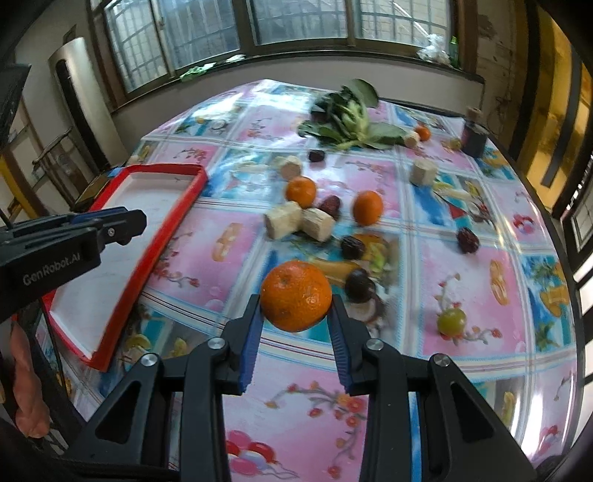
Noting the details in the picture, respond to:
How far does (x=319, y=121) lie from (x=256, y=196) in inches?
8.78

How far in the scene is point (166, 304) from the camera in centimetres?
19.0

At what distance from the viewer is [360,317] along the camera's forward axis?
167 millimetres

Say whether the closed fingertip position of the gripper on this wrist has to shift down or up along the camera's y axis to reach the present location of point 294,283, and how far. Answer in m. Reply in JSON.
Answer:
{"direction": "up", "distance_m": 0.018}

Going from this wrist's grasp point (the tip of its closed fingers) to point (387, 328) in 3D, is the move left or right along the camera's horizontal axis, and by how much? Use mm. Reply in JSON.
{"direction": "right", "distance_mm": 71}

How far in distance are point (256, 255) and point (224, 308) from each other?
60mm

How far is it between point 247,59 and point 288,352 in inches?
53.27

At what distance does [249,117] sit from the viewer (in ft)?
1.264

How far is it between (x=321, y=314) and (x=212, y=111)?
1.510 feet

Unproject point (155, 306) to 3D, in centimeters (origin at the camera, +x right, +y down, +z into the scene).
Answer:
(-13.7, 6.1, 19.0)

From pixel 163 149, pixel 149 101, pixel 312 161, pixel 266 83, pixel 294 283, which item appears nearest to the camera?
pixel 294 283

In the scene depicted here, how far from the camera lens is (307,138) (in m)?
0.357

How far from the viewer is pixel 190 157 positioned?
34.4cm

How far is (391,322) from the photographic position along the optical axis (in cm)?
15.9

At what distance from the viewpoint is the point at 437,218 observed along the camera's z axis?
8.52 inches

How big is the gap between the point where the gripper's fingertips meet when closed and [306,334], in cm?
4.7

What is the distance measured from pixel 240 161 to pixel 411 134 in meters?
0.279

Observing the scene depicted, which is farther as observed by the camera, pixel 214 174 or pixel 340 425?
pixel 214 174

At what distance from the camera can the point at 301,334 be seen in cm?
16.4

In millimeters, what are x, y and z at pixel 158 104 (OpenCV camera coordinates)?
(-959, -987, 1174)

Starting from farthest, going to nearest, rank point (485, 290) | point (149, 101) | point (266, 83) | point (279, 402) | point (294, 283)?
1. point (149, 101)
2. point (266, 83)
3. point (485, 290)
4. point (279, 402)
5. point (294, 283)

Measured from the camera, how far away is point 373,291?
6.36 inches

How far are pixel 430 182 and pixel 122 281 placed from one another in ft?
1.289

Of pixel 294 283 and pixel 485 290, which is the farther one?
pixel 485 290

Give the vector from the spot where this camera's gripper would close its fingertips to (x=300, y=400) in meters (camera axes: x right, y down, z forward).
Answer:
(0.003, 0.072, 0.003)

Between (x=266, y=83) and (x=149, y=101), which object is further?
(x=149, y=101)

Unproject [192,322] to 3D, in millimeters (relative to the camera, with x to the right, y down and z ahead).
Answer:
(-88, 68, 177)
